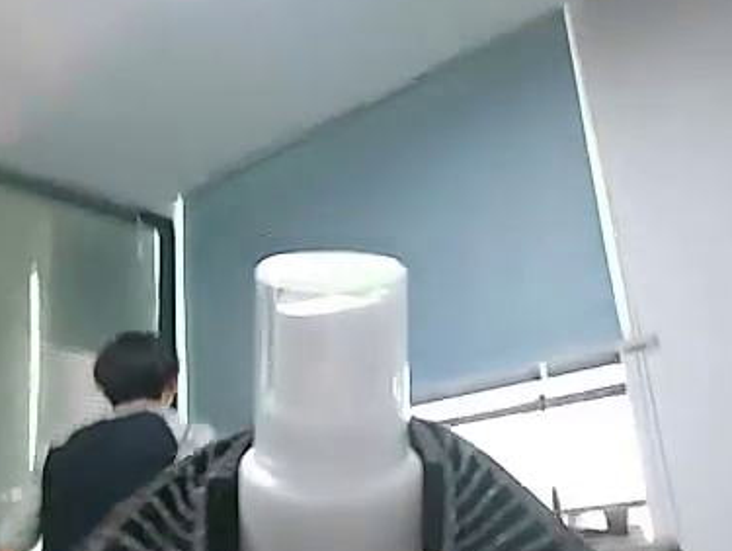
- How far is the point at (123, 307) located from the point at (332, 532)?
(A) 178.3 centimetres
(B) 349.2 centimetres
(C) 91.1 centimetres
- (B)
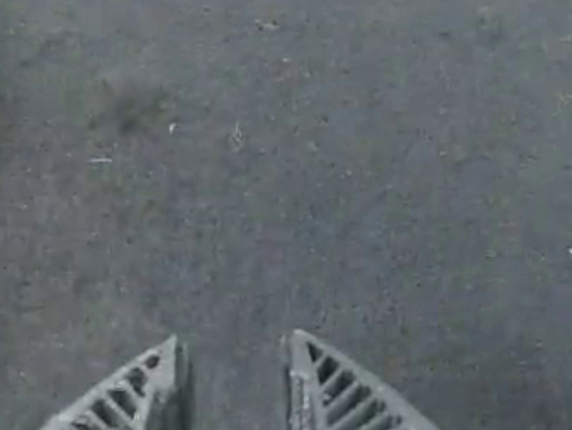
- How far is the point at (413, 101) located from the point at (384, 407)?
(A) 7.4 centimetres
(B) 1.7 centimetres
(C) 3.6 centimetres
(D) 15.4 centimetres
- (D)
